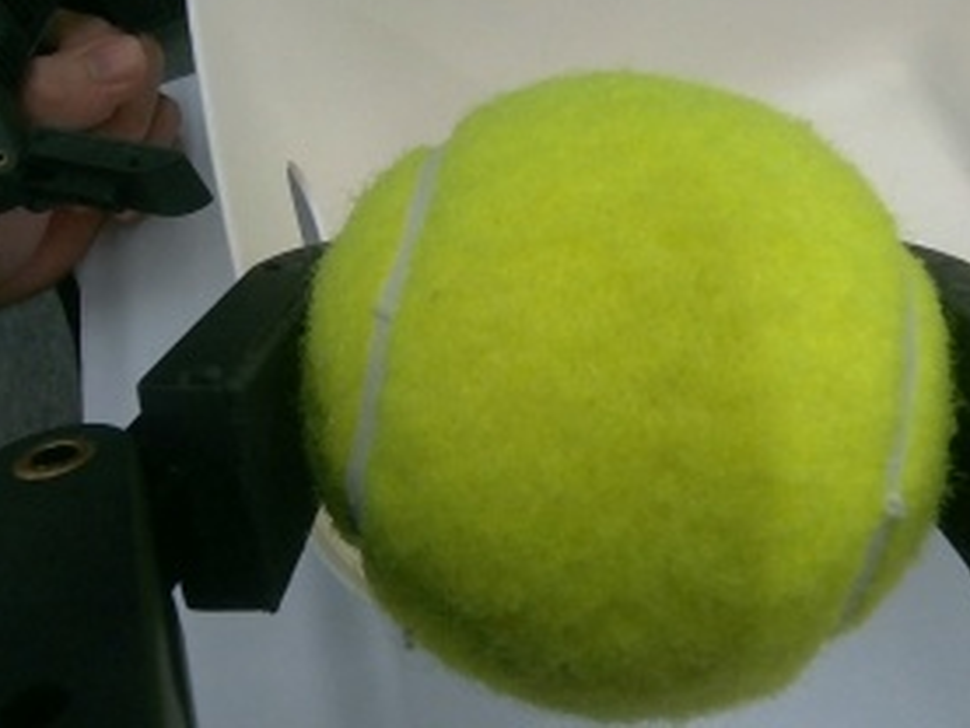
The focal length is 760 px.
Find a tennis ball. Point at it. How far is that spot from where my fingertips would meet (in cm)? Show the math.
Where the fingertips would meet: at (608, 351), depth: about 11.2 cm
Tennis ball: at (628, 411), depth: about 6.3 cm
Forward = object depth - fingertip depth = 6.3 - 11.2 = -4.9 cm
Right of the fingertips: about -0.2 cm
Down from the fingertips: about 0.2 cm
Distance = sqrt(forward^2 + right^2 + down^2) = sqrt((-4.9)^2 + (-0.2)^2 + 0.2^2) = 4.9 cm
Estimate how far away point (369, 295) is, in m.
0.070
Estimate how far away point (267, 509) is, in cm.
7.6
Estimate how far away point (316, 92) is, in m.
0.212
